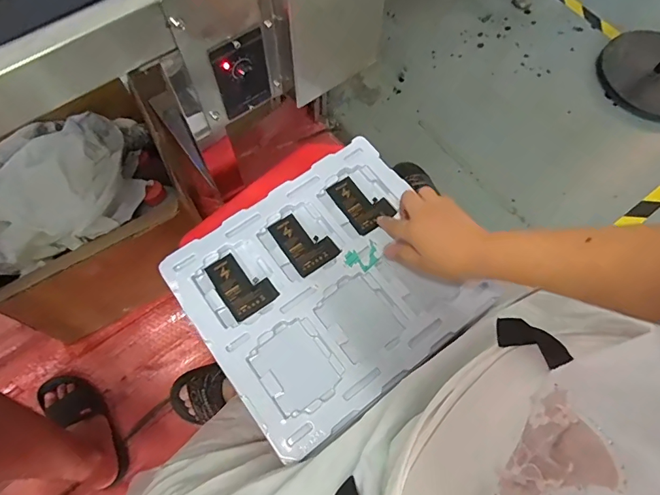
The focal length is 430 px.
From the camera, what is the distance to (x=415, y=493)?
314 mm

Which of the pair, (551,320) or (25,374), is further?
(25,374)

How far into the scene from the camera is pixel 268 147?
114.7 cm

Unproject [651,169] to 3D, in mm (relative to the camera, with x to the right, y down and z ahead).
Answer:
(905, -220, 1199)

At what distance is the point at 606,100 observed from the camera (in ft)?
4.22

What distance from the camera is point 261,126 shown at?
1.11 metres

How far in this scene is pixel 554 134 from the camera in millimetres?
1242

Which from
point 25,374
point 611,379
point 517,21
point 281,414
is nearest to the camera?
point 611,379

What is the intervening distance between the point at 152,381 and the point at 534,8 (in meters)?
1.60

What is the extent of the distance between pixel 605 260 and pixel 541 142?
1.02 metres

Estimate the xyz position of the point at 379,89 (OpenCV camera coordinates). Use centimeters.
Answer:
(14.9, -47.8, 128.6)

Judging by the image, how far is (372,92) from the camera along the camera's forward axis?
50.20 inches

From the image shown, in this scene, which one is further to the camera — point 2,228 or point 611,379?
point 2,228

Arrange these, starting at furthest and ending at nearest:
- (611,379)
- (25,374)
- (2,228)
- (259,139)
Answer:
(259,139) > (25,374) > (2,228) > (611,379)

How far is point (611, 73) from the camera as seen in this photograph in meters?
1.29

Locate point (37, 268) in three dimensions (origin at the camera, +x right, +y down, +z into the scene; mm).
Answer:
(-498, 36, 725)

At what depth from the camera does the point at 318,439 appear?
0.44 metres

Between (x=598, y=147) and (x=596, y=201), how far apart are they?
0.19 metres

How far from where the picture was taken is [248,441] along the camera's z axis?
1.659 feet

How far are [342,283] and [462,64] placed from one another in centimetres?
111.3

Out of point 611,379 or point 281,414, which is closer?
point 611,379

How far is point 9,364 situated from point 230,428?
2.180ft

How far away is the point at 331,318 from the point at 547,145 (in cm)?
103.1
